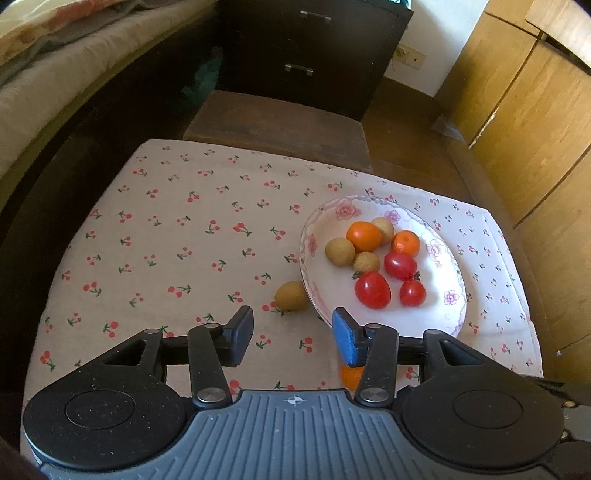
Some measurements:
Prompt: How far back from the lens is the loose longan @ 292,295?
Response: ~219 mm

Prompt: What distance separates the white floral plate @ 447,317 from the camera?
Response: ~240 mm

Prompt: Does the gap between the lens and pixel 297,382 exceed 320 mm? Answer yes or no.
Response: no

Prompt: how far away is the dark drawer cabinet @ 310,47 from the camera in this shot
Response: ~689 mm

